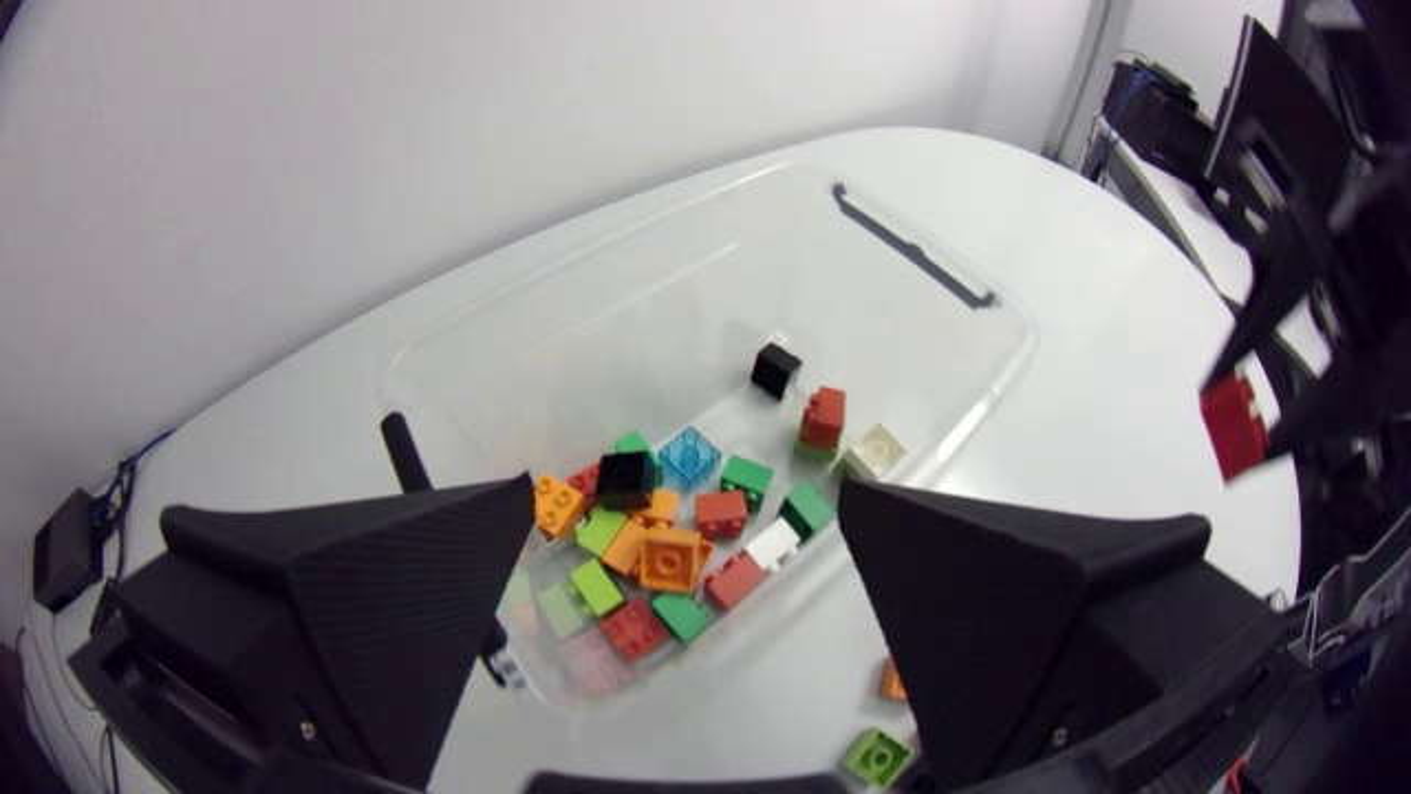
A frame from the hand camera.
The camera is 0.334 meters above the table.
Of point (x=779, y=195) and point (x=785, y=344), point (x=779, y=195) is higher.
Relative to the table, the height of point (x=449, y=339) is 0.171 meters.
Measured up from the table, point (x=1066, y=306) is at 0.000 meters.
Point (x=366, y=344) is 0.000 meters above the table.
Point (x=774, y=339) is 0.036 meters above the table.
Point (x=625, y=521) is 0.034 meters above the table.
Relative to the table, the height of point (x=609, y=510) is 0.038 meters.
